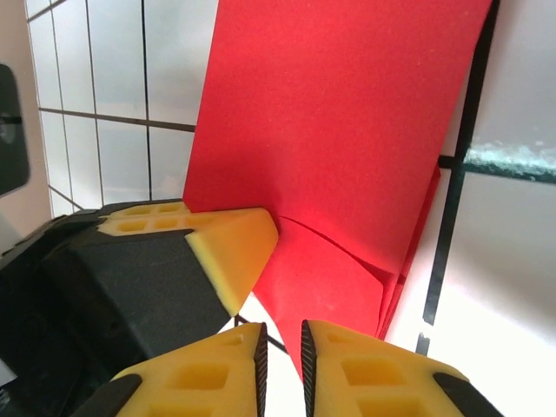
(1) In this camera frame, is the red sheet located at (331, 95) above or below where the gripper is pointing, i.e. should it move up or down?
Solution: Up
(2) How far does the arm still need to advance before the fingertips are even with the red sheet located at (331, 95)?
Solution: 5.5cm
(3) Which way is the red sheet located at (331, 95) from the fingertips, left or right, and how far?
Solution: Right by 1.6cm
